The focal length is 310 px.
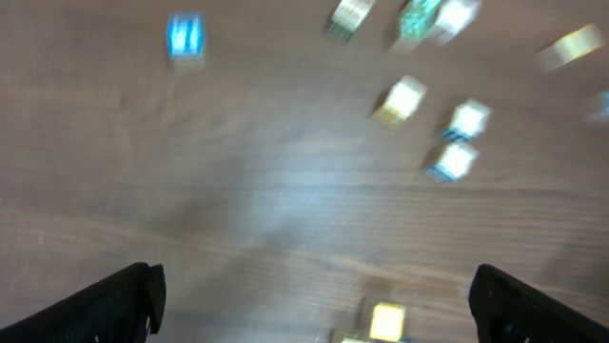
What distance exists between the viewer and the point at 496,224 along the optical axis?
0.363m

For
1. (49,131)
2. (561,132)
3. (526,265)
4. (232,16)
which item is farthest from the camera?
(561,132)

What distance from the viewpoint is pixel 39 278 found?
0.889ft

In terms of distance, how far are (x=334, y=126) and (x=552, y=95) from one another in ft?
0.996

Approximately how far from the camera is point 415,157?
1.163ft

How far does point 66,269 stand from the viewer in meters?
0.276

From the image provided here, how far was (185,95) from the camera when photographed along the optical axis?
0.315 meters

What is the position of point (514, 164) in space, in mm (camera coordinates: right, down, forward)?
(257, -10, 378)

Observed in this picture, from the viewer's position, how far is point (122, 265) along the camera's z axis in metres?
0.285

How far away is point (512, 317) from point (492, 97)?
1.255 feet

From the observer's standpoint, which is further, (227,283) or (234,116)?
(234,116)

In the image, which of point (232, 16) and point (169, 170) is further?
point (232, 16)

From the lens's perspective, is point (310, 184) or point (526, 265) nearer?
point (310, 184)

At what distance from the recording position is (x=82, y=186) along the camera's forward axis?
0.942 feet

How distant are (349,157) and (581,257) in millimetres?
321

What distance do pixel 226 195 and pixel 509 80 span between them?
1.238 feet

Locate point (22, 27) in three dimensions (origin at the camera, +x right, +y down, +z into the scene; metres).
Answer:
(-0.272, -0.139, 0.295)

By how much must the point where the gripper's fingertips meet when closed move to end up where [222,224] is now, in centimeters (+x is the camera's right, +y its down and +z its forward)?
(-8.2, 1.8, 21.1)

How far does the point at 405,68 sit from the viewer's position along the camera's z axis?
1.203 feet

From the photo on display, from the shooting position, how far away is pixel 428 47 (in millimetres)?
376

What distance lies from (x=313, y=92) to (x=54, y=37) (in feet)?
0.857

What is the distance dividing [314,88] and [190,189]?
6.65 inches

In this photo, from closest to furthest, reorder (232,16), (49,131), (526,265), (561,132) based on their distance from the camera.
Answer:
(49,131) → (232,16) → (526,265) → (561,132)

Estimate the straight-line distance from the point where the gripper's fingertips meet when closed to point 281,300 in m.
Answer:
0.233

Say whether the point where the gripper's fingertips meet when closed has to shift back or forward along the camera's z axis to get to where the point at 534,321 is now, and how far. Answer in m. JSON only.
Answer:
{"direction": "back", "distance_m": 0.028}

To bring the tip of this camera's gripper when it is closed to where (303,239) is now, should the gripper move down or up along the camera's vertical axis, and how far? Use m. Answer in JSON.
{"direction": "down", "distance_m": 0.036}

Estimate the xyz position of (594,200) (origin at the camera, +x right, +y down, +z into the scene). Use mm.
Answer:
(371, 36, 394)
